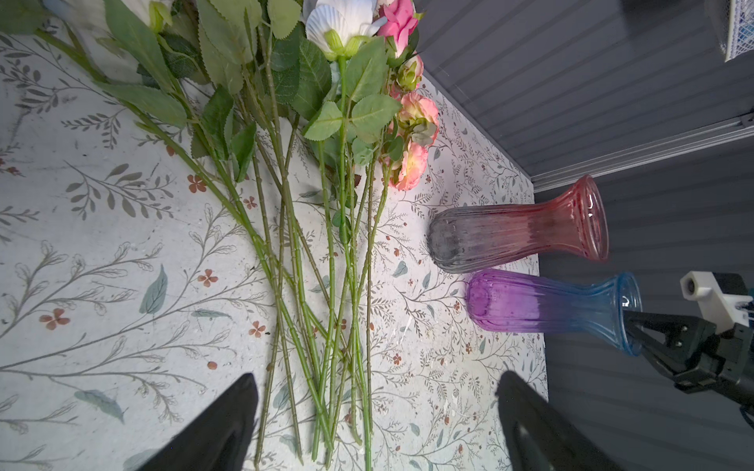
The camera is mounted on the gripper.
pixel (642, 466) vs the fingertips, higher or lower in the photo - lower
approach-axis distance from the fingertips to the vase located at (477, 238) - 272 mm
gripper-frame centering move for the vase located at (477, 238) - right: 147 mm, down: 84 mm
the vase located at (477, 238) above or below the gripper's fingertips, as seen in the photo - above
